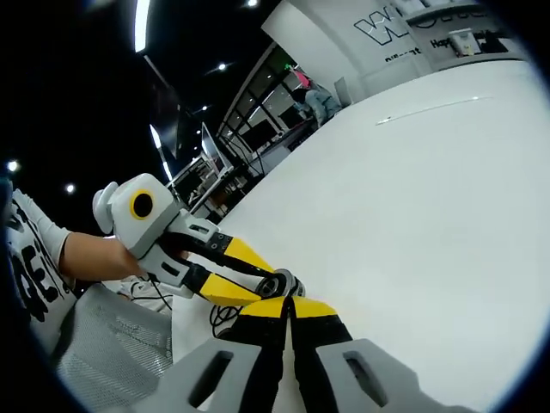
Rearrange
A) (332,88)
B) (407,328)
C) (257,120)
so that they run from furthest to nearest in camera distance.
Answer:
(257,120) > (332,88) > (407,328)

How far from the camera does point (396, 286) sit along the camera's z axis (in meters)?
0.089

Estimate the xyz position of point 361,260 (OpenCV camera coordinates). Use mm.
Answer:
(59, 37, 126)

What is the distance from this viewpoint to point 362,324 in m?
0.085

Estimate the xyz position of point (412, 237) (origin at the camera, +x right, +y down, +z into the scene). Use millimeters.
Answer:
(92, 19, 105)

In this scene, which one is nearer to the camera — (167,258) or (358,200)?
(167,258)

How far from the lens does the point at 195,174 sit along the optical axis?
3.333 meters

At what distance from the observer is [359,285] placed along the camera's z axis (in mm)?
110

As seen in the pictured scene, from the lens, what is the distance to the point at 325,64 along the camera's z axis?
1688 mm

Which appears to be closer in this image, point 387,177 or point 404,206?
point 404,206

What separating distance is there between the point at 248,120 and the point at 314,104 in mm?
2915

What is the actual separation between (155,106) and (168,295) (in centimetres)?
104.6

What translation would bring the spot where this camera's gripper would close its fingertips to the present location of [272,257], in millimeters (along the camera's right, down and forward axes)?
(-17, -6, 89)

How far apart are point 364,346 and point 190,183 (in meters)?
3.822

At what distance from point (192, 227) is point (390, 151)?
272 millimetres

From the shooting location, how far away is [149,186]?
0.452 feet

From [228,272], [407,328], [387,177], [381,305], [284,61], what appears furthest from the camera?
[284,61]

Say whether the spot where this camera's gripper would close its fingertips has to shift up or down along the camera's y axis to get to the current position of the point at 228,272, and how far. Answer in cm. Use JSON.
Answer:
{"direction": "down", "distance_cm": 3.2}

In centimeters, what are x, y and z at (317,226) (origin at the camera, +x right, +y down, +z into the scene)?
(3.8, 1.7, 20.3)

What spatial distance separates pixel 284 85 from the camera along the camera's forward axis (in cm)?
301.7

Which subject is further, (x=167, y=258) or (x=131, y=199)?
(x=167, y=258)

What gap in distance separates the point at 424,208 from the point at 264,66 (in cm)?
407.3

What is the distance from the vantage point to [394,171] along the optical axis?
17.8 cm

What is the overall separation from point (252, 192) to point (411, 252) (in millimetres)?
586

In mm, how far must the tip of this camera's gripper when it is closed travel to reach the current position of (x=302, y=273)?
36

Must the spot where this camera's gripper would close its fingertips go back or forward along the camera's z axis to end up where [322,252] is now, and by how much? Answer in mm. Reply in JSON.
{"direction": "forward", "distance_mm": 38}

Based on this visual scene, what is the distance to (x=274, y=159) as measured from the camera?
222.8 centimetres
